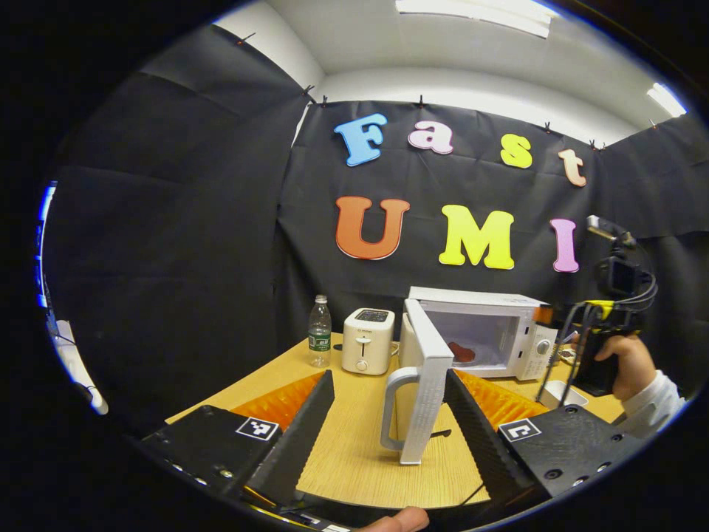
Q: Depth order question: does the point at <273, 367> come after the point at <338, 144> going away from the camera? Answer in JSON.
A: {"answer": false}
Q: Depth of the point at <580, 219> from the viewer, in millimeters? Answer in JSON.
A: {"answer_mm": 712}
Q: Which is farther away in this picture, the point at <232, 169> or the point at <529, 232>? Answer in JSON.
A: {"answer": "point at <529, 232>"}
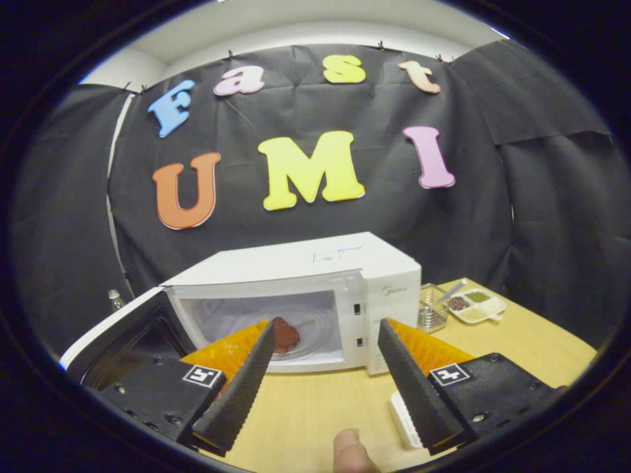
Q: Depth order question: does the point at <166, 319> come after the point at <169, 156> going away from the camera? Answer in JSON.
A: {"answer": false}
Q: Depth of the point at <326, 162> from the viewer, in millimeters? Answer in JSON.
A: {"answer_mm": 712}
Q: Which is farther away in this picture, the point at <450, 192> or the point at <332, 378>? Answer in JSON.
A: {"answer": "point at <450, 192>"}
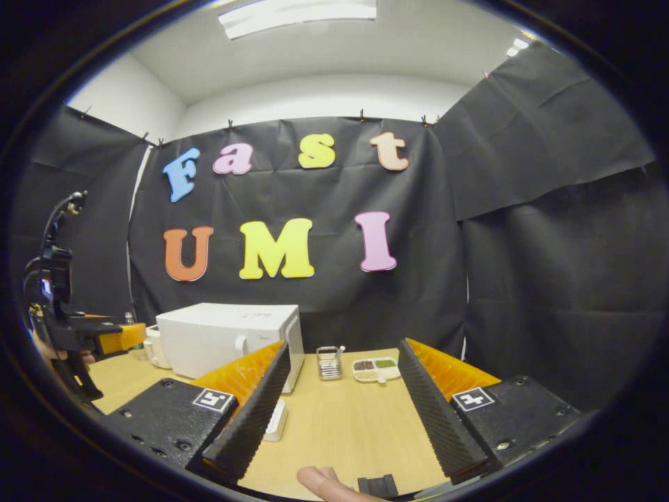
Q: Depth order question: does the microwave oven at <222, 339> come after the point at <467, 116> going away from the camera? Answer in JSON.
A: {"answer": false}
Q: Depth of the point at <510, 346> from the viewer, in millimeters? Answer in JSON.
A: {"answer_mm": 610}
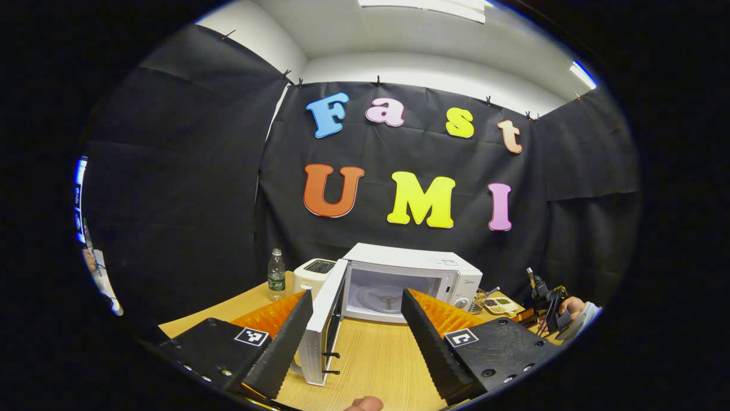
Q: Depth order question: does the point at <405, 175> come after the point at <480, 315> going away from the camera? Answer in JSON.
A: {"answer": true}
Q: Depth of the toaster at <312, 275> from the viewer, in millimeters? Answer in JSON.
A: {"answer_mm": 483}
